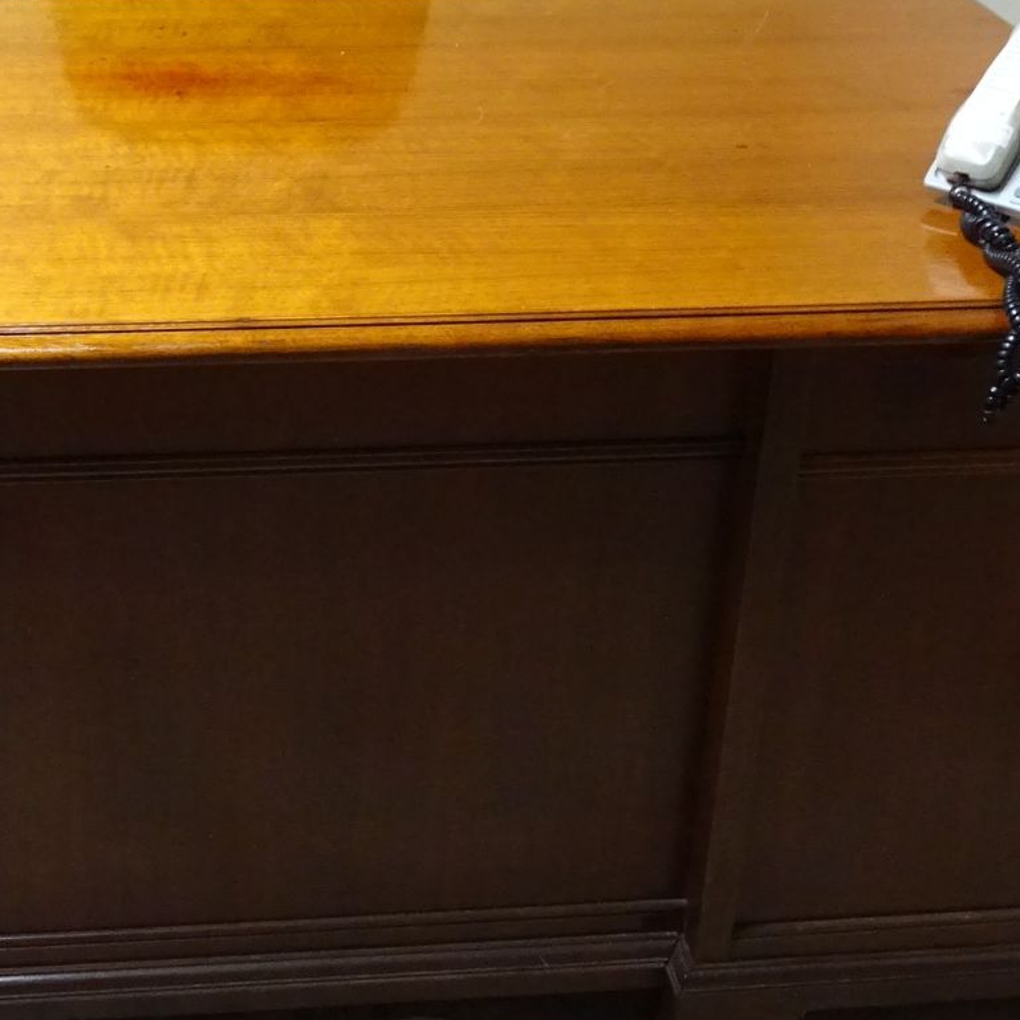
The camera is separated from the coiled phone cord @ (1012, 296) by 1.67 m.
